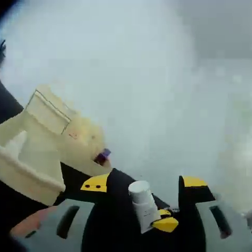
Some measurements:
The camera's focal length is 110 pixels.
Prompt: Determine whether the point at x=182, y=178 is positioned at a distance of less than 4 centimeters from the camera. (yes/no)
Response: No.

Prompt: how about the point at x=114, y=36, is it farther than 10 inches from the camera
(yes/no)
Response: Yes.

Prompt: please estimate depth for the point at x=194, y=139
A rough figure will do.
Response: Somewhere near 61 centimeters.

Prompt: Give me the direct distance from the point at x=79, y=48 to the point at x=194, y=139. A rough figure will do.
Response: Roughly 83 centimeters.

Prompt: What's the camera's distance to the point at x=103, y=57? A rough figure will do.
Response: Roughly 48 centimeters.

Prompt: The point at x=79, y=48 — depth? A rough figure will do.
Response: The camera is 40 centimeters from the point at x=79, y=48.

